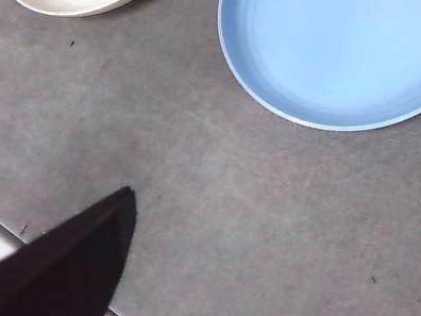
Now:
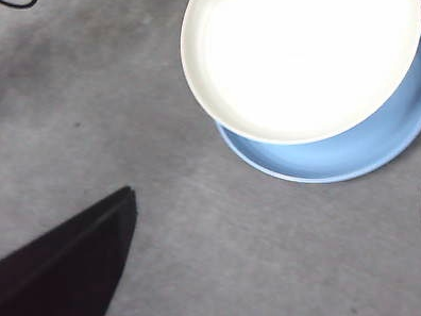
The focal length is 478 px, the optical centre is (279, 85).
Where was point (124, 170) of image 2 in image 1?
[123, 99]
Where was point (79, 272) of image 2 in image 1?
on the gripper
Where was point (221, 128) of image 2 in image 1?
[229, 60]
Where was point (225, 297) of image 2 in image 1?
[229, 249]
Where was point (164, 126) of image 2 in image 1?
[167, 49]
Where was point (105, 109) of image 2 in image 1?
[103, 26]
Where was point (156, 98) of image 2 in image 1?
[159, 16]
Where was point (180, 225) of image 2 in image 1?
[182, 165]
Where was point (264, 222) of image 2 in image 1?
[276, 169]
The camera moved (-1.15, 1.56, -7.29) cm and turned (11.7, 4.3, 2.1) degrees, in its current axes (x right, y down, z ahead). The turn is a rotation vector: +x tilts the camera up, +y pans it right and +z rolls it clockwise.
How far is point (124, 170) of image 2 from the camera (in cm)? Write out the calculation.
Same point in image 1: (123, 99)
Lens distortion: small
Corrected for the turn = (123, 99) rotated by (-11.7, -4.3, -2.1) degrees = (79, 207)
Parallax in x = 79 - 124 = -45 px
Pixels from centre = 79 - 279 = -200 px
Depth = (focal length * move right - pixels from centre * move ahead) / parallax = (478 * (-1.15) - (-200) * (-7.29)) / (-45) = (-549.7 - 1458) / (-45) = -2007.7 / (-45) = 44.6 cm
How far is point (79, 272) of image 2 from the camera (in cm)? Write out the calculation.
Same point in image 1: it moves with the camera, so can't triangulate
Estimated depth ≈ 9.4 cm
